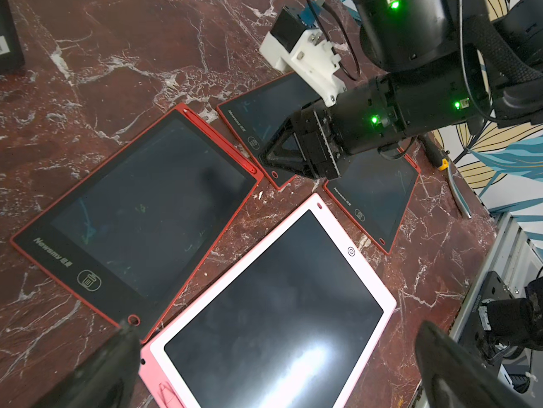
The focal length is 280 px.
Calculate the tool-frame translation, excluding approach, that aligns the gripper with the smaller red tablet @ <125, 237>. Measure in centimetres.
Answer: 15.2 centimetres to the left / 8.9 centimetres down
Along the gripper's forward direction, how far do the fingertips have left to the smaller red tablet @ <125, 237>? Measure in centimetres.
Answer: 15.9 centimetres
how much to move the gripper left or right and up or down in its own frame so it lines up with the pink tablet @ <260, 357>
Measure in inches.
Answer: 0.7 inches to the left / 7.8 inches down
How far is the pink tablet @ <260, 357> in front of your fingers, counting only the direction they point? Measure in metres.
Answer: 0.116 metres
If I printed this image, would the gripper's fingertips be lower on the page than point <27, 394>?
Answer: no
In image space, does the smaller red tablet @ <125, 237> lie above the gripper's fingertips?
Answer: yes
